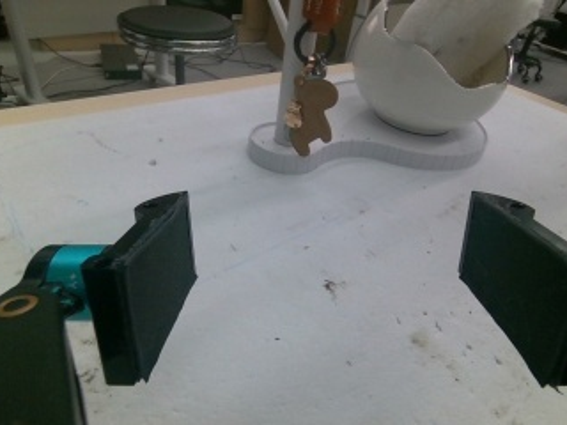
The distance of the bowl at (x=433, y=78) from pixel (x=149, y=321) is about 28.2 cm.
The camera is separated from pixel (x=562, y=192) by 32.6 cm.
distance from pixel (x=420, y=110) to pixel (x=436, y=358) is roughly 20.9 cm
